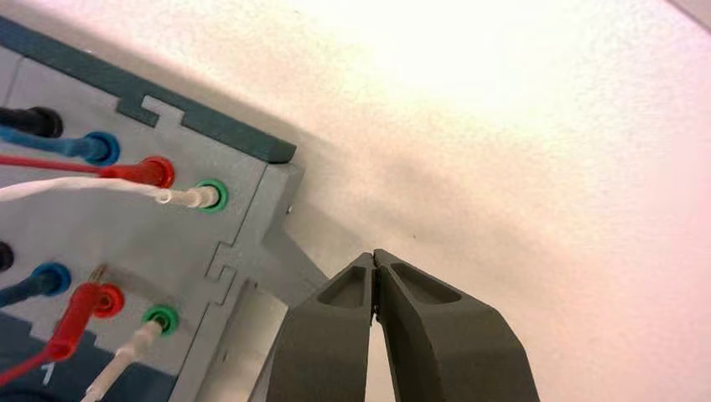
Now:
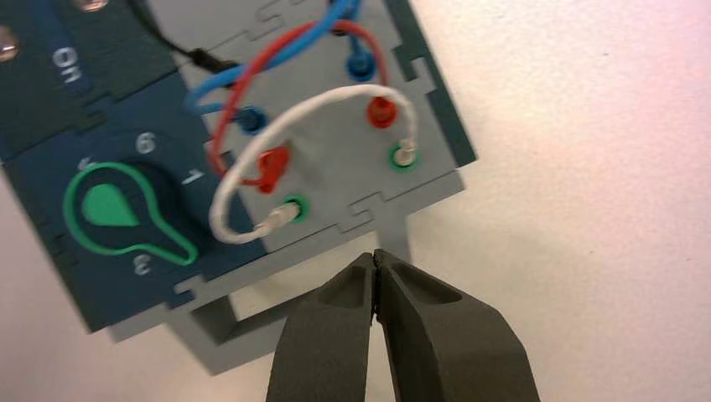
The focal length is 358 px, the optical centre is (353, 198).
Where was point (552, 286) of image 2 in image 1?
out of view
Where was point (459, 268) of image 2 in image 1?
out of view
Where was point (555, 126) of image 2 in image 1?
hidden
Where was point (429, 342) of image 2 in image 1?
on the gripper
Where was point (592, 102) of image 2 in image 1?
hidden
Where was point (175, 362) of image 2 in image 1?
out of view
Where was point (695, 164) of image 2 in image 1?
hidden
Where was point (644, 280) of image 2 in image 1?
out of view
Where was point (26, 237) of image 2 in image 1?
out of view
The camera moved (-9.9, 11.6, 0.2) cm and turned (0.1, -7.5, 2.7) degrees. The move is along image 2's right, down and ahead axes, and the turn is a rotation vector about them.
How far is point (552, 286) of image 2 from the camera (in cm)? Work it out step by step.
Same point in image 1: out of view, so can't triangulate
Estimated depth ≈ 25.2 cm
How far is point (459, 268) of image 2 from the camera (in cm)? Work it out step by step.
Same point in image 1: out of view, so can't triangulate
Estimated depth ≈ 25.6 cm
